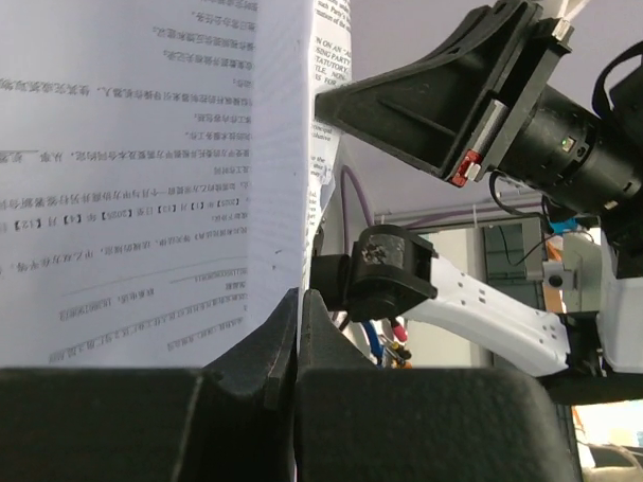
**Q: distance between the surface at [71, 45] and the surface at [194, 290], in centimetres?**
~12 centimeters

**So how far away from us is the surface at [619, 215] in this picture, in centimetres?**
~28 centimeters

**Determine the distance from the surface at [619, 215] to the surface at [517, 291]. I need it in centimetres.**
~226 centimeters

